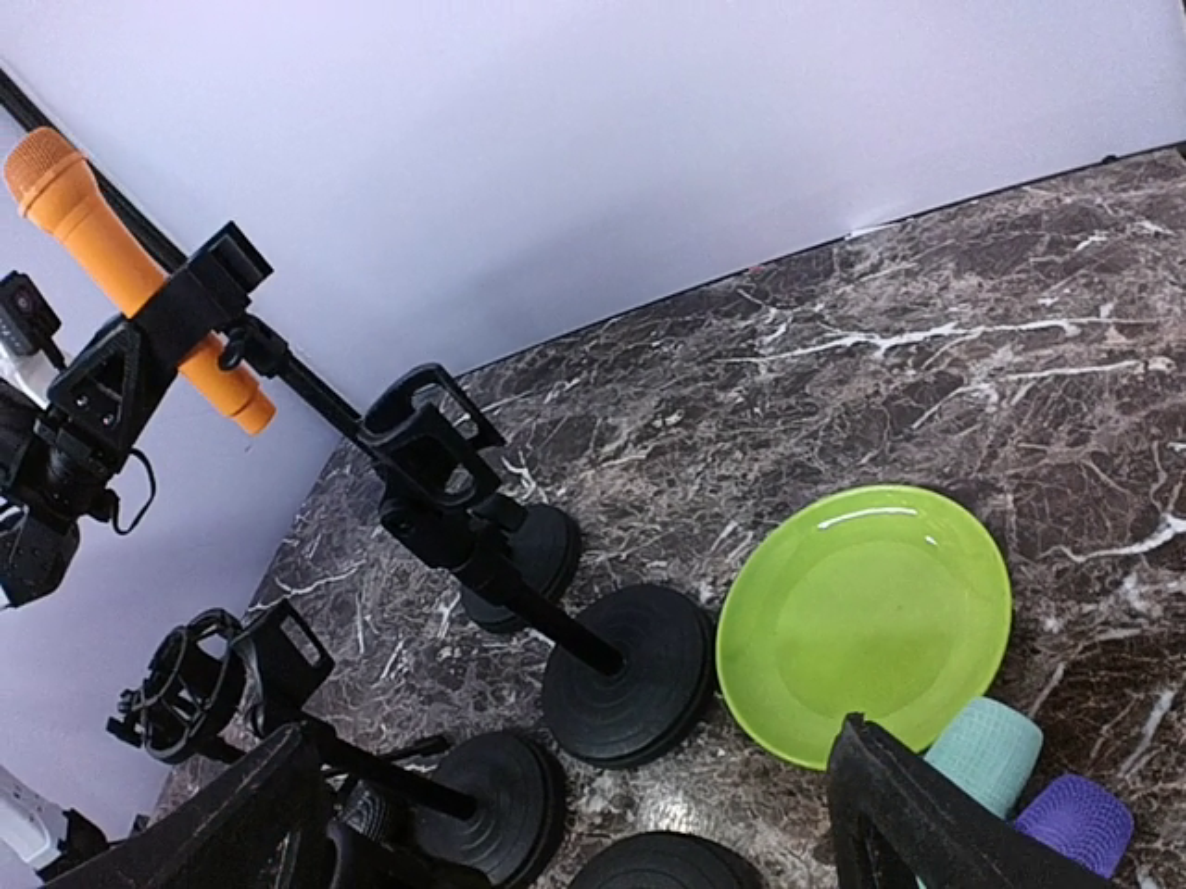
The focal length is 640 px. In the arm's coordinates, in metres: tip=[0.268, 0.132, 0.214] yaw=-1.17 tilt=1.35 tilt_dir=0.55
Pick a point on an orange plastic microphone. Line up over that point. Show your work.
Orange plastic microphone: pixel (100, 239)
Spot straight below the gripper: (863, 878)
Error right in the image ≈ -0.207 m
Error up in the image ≈ 0.241 m
Image right, in the arm's axes = (cos(yaw), sin(yaw)) = (cos(-1.17), sin(-1.17)) = (0.390, -0.921)
Image up, in the arm's axes = (-sin(yaw), cos(yaw)) = (0.921, 0.390)
Move = error right * image right + error up * image up = -0.207 * (0.390, -0.921) + 0.241 * (0.921, 0.390) = (0.141, 0.285) m
New position = tip + move = (0.268, 0.132) + (0.141, 0.285) = (0.409, 0.417) m
Length of the move = sqrt(0.141^2 + 0.285^2) = 0.318 m
Lined up to begin with (within 0.02 m)? 0.318 >= 0.02, so no
